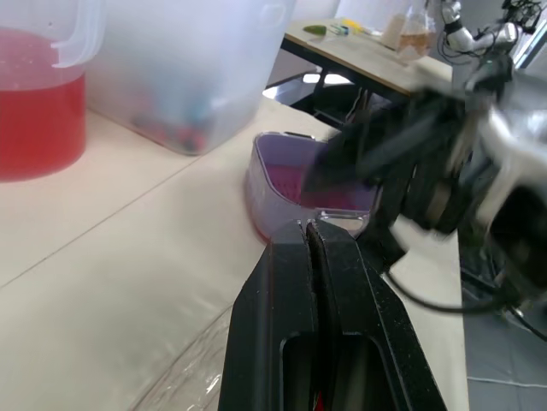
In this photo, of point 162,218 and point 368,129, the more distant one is point 162,218.
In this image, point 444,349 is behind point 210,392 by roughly 10.3 centimeters.
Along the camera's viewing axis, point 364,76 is 121.1 centimeters out.
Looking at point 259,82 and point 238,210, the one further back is point 259,82.
